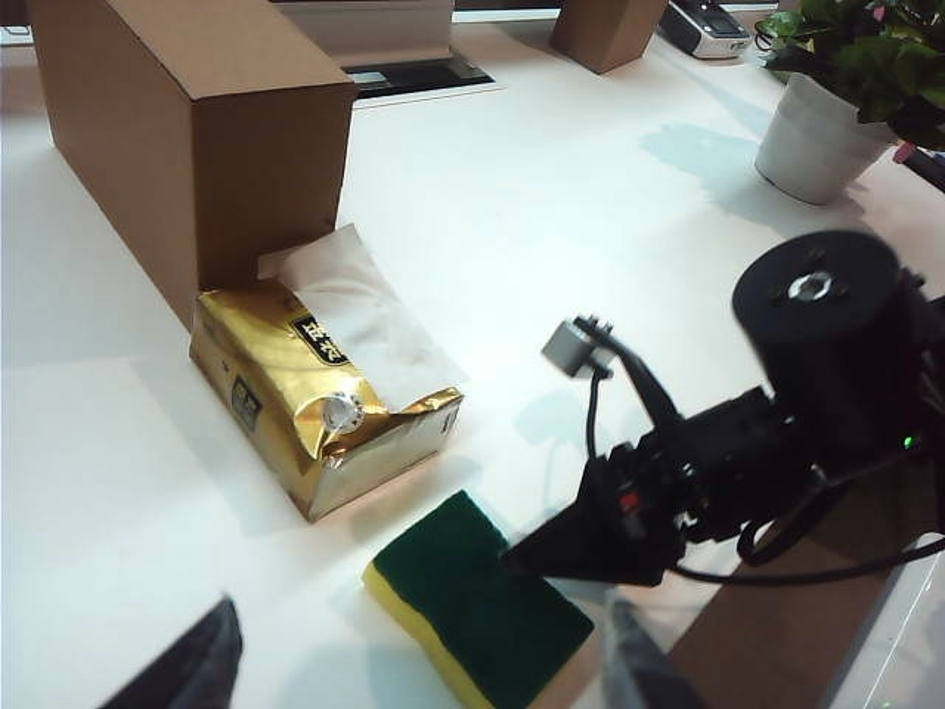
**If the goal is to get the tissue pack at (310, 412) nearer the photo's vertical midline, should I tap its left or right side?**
Left.

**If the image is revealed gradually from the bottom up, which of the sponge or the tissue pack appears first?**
The sponge.

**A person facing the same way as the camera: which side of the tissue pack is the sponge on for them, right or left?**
Right.

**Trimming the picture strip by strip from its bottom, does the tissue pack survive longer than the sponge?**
Yes.

